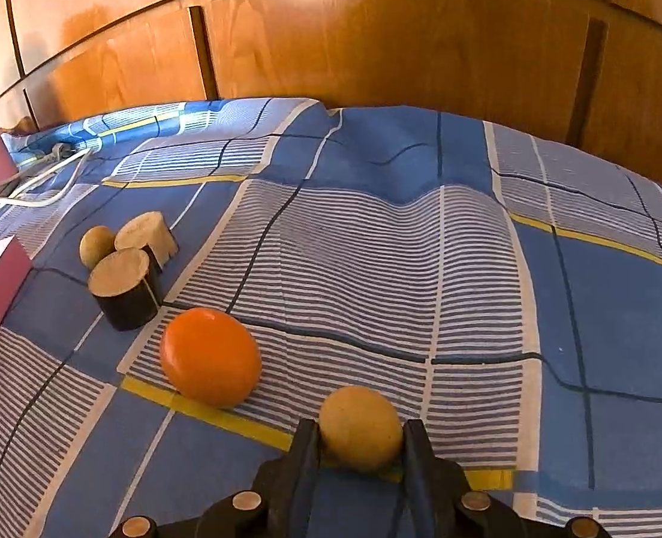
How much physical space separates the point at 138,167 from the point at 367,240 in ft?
0.787

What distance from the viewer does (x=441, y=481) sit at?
3.10 inches

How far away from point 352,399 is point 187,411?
6.8 centimetres

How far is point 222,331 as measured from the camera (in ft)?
0.405

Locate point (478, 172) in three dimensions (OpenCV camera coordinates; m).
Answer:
(0.097, -0.069, 0.231)

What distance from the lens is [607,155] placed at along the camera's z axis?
0.289 meters

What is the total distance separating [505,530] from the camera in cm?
5.7

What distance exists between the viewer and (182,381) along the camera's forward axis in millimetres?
116

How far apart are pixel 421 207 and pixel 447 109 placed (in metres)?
0.184

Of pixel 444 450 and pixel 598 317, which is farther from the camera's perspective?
pixel 598 317

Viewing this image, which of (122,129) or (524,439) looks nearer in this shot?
(524,439)

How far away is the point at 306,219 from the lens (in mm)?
212

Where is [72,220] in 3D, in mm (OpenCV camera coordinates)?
(-215, -50, 252)

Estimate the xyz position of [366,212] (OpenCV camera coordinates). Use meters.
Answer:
(0.020, -0.033, 0.212)

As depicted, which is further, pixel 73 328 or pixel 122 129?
pixel 122 129

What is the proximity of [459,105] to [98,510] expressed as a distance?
0.395 meters

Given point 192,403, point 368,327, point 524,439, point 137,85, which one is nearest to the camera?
point 524,439

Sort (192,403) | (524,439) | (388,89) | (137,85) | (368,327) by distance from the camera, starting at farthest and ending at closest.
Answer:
(137,85)
(388,89)
(368,327)
(192,403)
(524,439)

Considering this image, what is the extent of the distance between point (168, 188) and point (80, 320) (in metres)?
0.129

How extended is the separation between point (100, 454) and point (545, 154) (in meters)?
0.341

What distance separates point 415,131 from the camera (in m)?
0.272

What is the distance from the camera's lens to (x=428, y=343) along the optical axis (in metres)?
0.141

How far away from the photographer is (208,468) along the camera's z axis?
110mm
